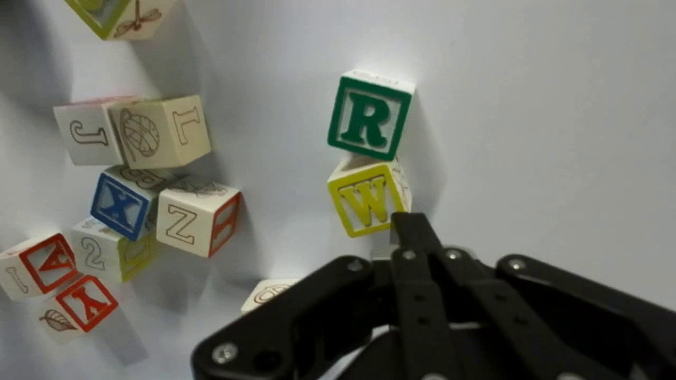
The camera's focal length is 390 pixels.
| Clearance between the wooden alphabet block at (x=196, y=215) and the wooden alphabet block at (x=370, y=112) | 0.070 m |
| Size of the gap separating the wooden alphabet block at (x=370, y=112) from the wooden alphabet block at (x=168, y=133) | 0.076 m |
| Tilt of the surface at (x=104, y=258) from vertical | 89° |
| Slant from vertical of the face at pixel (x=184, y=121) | 0° |
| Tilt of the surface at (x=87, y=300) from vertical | 2° |
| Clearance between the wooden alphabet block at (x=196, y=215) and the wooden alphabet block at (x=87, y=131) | 0.024 m |
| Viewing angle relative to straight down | 25° |
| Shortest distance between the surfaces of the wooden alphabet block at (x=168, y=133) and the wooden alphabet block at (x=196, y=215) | 0.012 m |
